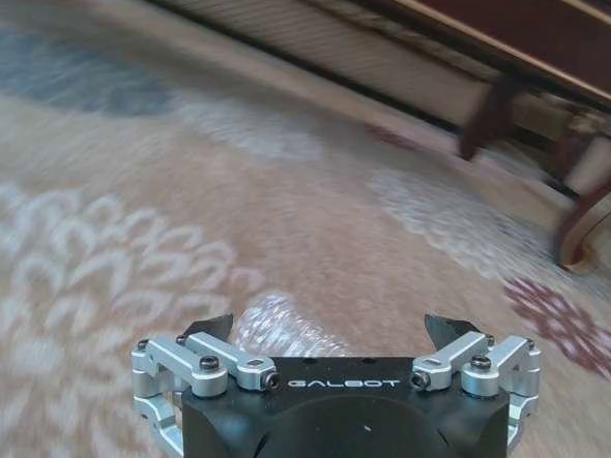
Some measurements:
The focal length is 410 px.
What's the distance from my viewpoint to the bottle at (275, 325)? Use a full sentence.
The bottle at (275, 325) is at a depth of 38.1 cm.

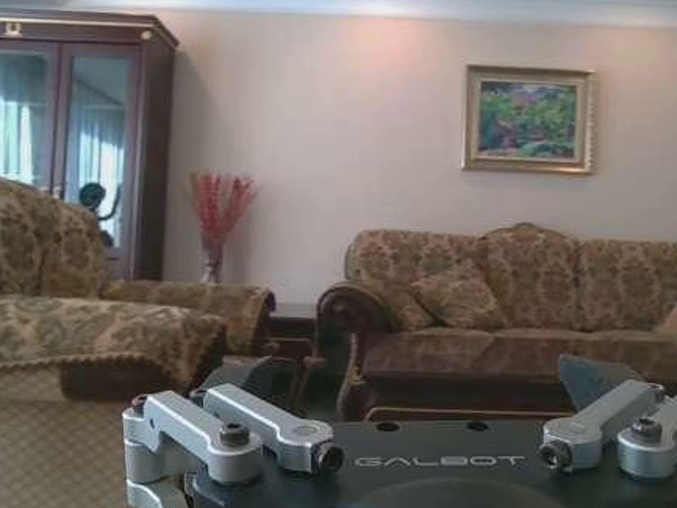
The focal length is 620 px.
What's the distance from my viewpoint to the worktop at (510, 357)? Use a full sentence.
The worktop at (510, 357) is at a depth of 180.4 cm.

